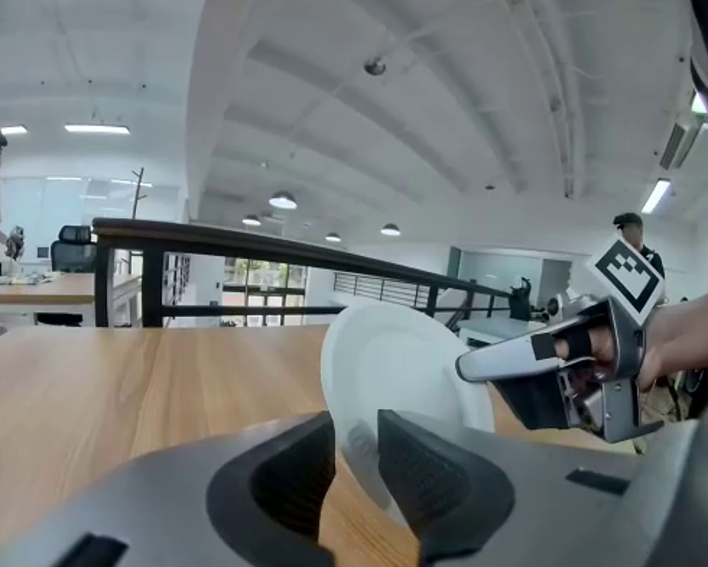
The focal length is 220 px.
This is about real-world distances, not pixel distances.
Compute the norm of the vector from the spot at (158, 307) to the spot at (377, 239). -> around 6.53 meters
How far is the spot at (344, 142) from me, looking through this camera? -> around 4.03 meters
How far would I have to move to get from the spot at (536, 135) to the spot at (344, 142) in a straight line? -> around 3.44 meters
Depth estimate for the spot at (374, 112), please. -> around 3.15 meters
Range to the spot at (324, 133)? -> around 3.81 meters
